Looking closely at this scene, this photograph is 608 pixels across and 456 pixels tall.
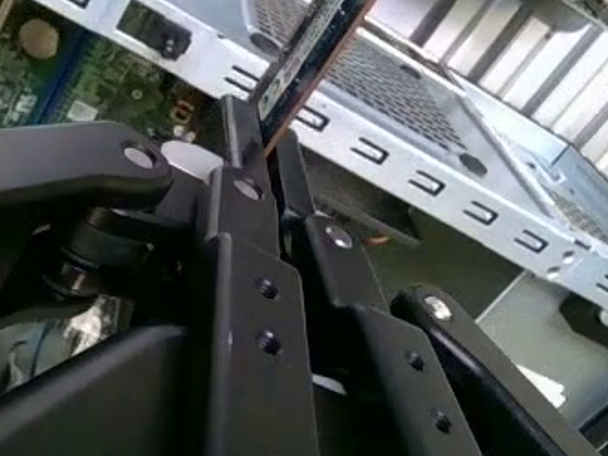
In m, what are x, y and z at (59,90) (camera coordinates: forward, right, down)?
(0.357, -0.125, -0.070)

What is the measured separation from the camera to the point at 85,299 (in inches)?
4.05

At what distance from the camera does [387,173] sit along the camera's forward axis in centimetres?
22.4

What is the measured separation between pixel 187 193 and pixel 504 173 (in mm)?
176

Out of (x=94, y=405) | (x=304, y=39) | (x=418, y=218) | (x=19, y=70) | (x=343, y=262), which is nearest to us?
(x=94, y=405)

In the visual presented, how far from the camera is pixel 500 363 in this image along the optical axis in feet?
0.372

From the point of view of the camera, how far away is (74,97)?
361 mm

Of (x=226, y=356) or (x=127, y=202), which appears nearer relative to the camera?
(x=226, y=356)

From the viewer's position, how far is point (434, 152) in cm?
23.1

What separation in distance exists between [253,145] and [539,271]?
149 mm

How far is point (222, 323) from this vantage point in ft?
0.270

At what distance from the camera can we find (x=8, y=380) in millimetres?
470

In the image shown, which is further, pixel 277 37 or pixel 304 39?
pixel 277 37

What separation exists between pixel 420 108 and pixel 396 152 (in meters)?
0.056

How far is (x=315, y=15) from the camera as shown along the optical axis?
0.475ft

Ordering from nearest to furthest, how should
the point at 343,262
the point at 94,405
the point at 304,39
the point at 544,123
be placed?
the point at 94,405 < the point at 343,262 < the point at 304,39 < the point at 544,123

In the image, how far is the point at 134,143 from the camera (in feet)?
0.358

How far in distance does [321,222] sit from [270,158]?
23 mm

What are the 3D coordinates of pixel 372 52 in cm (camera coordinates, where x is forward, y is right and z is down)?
(30.3, 2.8, -7.3)

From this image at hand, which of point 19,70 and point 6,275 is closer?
point 6,275

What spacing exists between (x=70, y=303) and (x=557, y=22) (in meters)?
0.349

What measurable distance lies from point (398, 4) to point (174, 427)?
0.329 metres

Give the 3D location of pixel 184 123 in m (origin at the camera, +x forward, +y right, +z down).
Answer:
(0.372, -0.063, -0.055)
